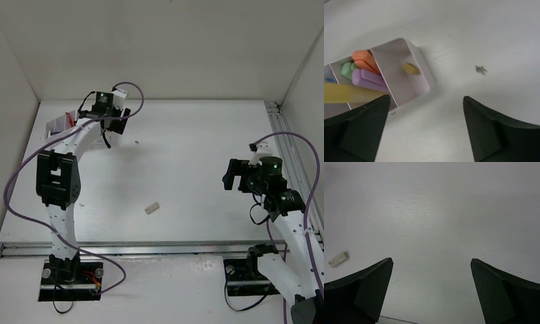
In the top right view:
the depth at the eraser @ x=410, y=68? No need to be exact.
24 centimeters.

Give the depth of the box @ x=424, y=69 relative to the camera. No need to be exact.
21 centimeters.

Is the tool tip left of the eraser @ x=410, y=68? Reply YES or NO.
NO.

